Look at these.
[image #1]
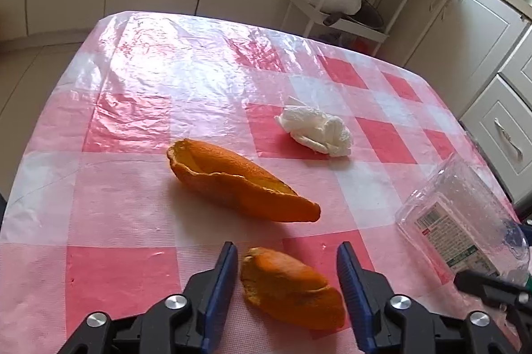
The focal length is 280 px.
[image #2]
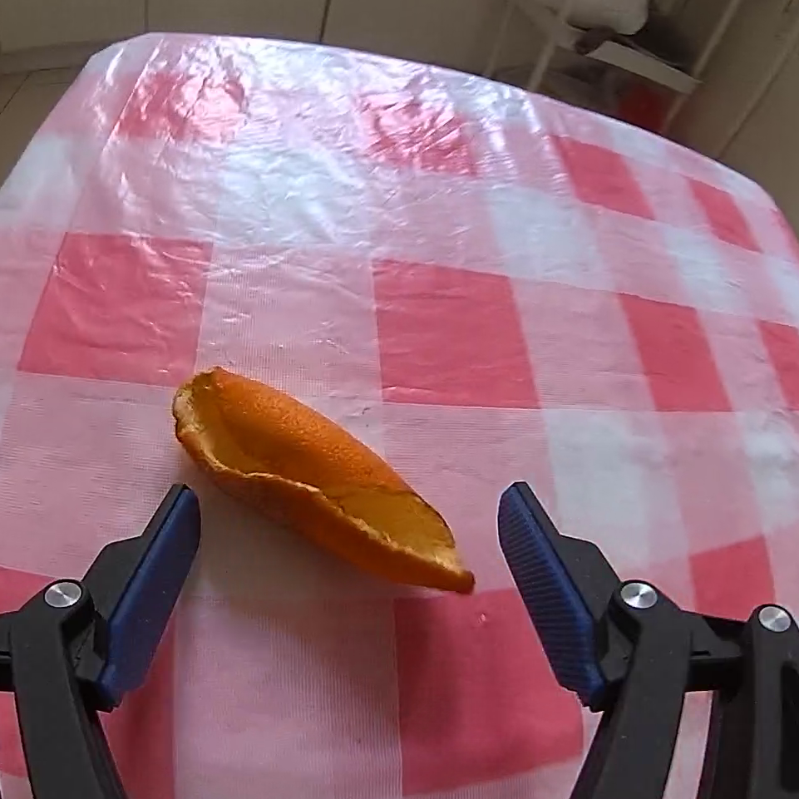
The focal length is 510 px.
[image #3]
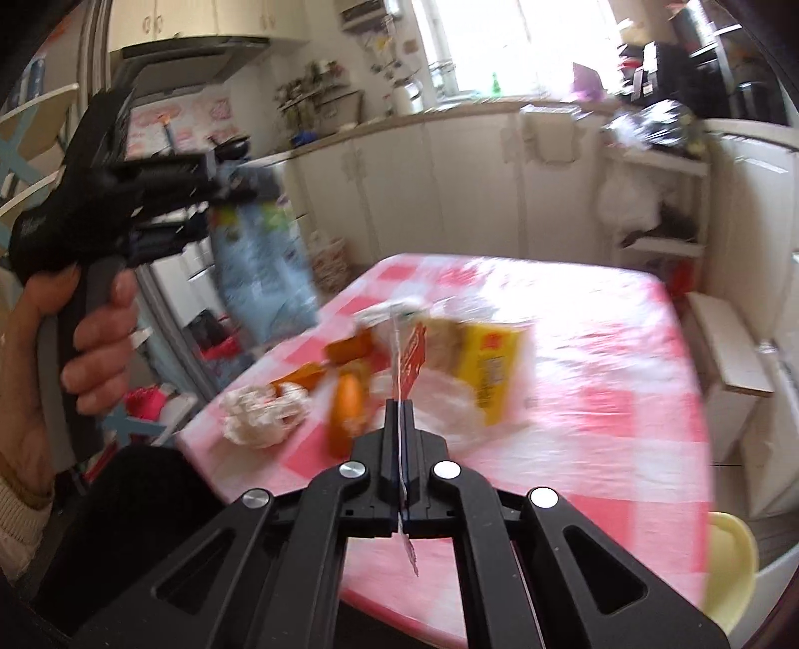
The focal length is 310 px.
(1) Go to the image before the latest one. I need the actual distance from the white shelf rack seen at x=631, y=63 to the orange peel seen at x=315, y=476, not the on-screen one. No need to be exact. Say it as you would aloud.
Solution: Ninety-three centimetres
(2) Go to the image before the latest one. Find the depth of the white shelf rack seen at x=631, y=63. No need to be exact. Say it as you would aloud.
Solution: Sixty-eight centimetres
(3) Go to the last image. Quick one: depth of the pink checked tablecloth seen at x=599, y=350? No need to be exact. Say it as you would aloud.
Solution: Twenty-seven centimetres
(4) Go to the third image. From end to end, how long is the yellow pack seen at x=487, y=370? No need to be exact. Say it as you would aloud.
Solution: Seven centimetres
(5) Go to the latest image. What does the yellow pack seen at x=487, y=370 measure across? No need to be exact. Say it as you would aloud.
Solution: Five centimetres
